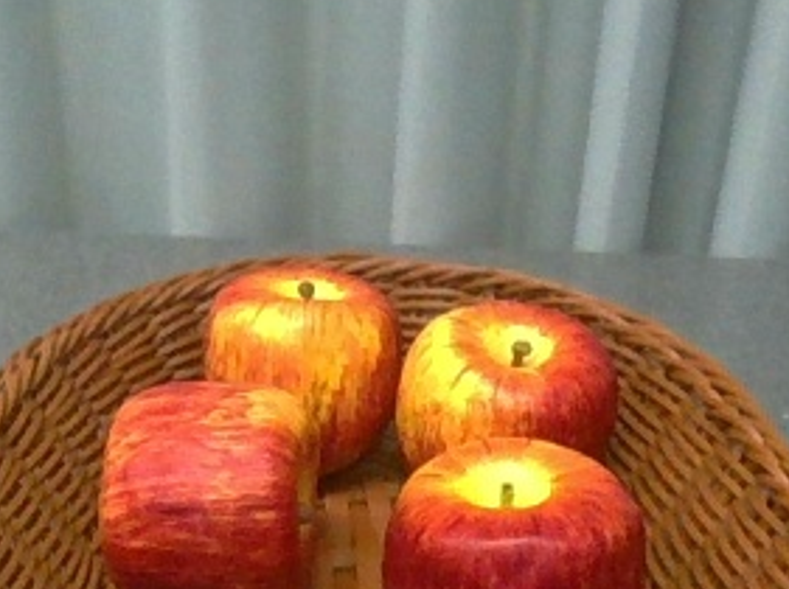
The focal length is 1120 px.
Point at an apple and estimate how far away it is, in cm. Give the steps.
Location: (515, 534)
Edges: (383, 577), (644, 577)
Size in pixels = 644 − 383 = 261 px
Physical size ≈ 6.4 cm
Depth = focal length × physical size / size in pixels = 1120 × 6.4 / 261 = 27.5 cm
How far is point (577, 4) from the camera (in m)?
0.624
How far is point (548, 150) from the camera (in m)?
0.668
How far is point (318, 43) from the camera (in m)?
0.654
